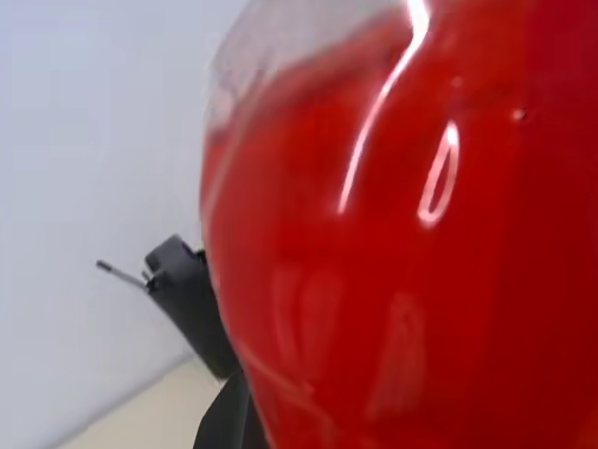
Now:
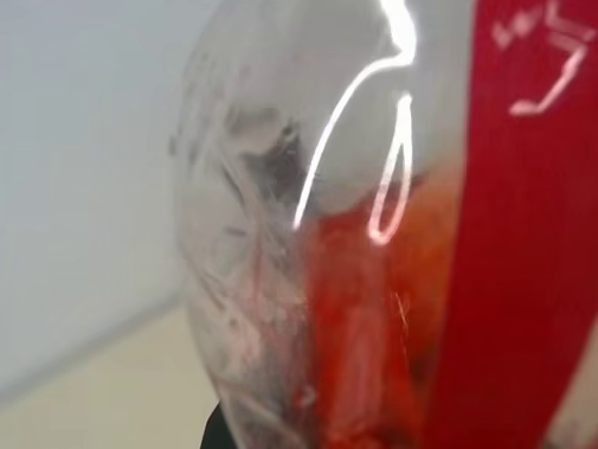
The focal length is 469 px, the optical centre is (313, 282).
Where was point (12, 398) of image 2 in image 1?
out of view
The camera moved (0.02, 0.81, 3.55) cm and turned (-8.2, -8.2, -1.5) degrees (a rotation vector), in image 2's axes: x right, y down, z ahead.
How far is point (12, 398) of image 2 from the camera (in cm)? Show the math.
In image 1: out of view, so can't triangulate
Depth by eye ≈ 48.3 cm
